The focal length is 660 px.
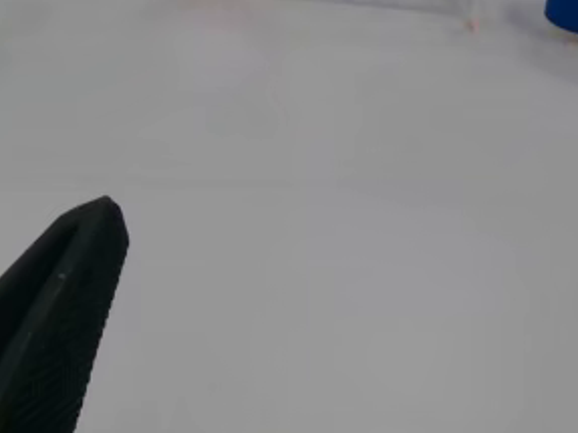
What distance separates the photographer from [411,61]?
1.498 ft

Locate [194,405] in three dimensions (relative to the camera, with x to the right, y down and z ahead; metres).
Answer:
(-0.036, 0.072, 0.248)

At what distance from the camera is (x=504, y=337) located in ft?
0.909

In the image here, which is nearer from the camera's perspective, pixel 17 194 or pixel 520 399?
pixel 520 399

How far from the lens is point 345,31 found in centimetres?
48.6

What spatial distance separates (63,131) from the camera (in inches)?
14.83

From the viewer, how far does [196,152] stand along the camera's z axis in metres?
0.369

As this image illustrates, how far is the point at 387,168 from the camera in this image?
36.5 cm

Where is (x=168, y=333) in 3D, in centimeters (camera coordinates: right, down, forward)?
(-5.0, 4.9, 27.4)

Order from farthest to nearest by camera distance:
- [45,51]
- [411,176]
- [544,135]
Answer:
[45,51]
[544,135]
[411,176]

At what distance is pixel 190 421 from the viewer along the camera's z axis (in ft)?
0.796

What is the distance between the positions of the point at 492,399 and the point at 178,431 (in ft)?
0.404

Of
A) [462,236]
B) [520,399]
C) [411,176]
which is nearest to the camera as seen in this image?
[520,399]

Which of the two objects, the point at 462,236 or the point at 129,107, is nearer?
the point at 462,236

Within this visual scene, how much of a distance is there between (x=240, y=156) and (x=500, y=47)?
23.4 cm

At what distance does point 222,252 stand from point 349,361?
3.28 inches

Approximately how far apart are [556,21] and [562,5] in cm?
1.6

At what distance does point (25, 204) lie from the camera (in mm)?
330

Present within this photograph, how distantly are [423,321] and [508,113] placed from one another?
0.189m

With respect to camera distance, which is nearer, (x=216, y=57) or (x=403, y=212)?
(x=403, y=212)

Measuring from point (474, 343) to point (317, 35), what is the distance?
0.929 feet

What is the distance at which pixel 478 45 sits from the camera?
1.582 feet

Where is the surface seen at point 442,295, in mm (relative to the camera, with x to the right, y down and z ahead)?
(71, 36, 295)
